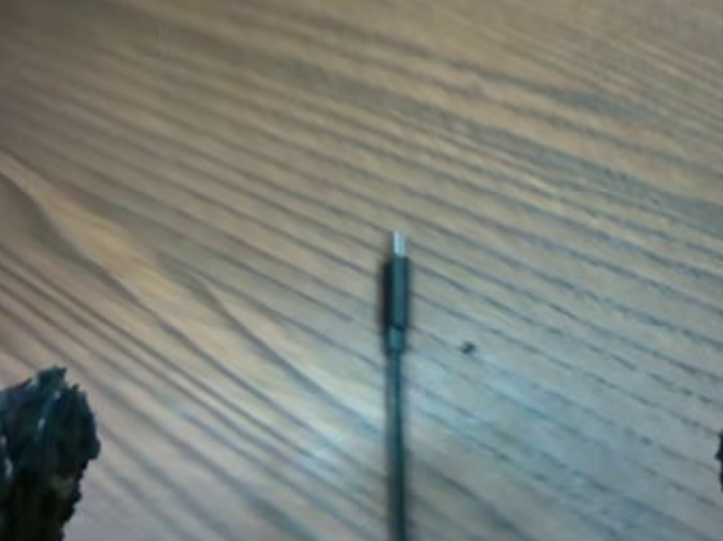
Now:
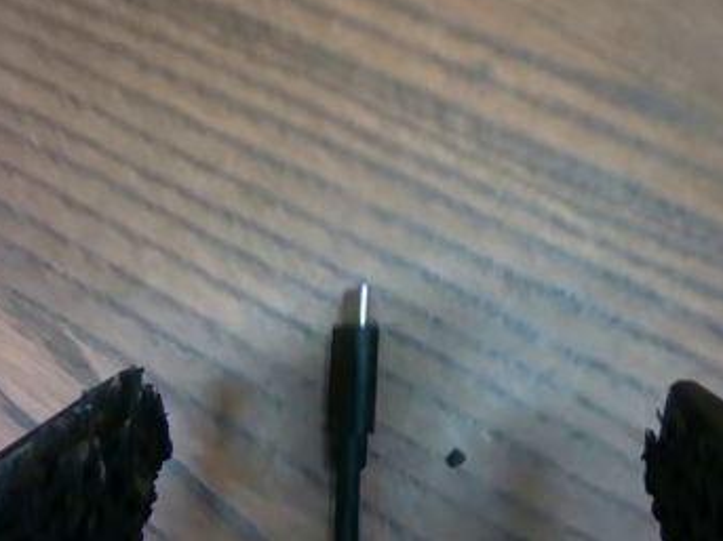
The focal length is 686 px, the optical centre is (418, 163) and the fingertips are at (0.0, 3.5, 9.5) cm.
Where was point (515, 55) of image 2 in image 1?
[497, 78]
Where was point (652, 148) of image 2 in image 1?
[600, 135]
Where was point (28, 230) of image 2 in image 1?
[168, 214]
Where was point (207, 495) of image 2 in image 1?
[298, 376]
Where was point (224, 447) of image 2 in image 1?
[309, 345]
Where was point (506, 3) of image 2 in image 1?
[490, 42]
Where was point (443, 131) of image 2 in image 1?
[449, 133]
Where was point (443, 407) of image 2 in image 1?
[457, 315]
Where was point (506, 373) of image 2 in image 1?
[501, 292]
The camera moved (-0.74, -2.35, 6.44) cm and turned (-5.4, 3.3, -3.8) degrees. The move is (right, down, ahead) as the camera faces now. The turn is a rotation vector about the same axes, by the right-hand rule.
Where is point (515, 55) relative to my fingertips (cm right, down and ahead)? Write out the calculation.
Same point in image 1: (497, 78)
Lens distortion: small
With the camera's turn undone = (497, 78) rotated by (5.4, -3.3, 3.8) degrees = (466, 16)
Shift in x = 466 - 515 = -49 px
Pixels from centre = 466 - 418 = 48 px
Depth = (focal length * move right - pixels from centre * move ahead) / shift = (686 * (-0.74) - 48 * 6.44) / (-49) = (-507.64 - 309.12) / (-49) = -816.76 / (-49) = 16.7 cm
Right of the camera = (x - centre x) * depth / focal length = (515 - 418) * 16.7 / 686 = 2.4 cm
Down from the camera = (y - centre y) * depth / focal length = (55 - 163) * 16.7 / 686 = -2.6 cm
From the fingertips = (right, down, depth) - fingertips = (2.4, -2.6, 16.7) - (0.0, 3.5, 9.5) = (2.4, -6.1, 7.2) cm
If I closed now, would that point be between the fingertips? no
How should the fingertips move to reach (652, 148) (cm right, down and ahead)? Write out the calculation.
Same point in image 1: (600, 135)
Lens distortion: small
With the camera's turn undone = (600, 135) rotated by (5.4, -3.3, 3.8) degrees = (563, 81)
Shift in x = 563 - 652 = -89 px
Pixels from centre = 563 - 418 = 145 px
Depth = (focal length * move right - pixels from centre * move ahead) / shift = (686 * (-0.74) - 145 * 6.44) / (-89) = (-507.64 - 933.8) / (-89) = -1441.44 / (-89) = 16.2 cm
Right of the camera = (x - centre x) * depth / focal length = (652 - 418) * 16.2 / 686 = 5.5 cm
Down from the camera = (y - centre y) * depth / focal length = (148 - 163) * 16.2 / 686 = -0.4 cm
From the fingertips = (right, down, depth) - fingertips = (5.5, -0.4, 16.2) - (0.0, 3.5, 9.5) = (5.5, -3.9, 6.7) cm
If I closed now, would that point be between the fingertips? no
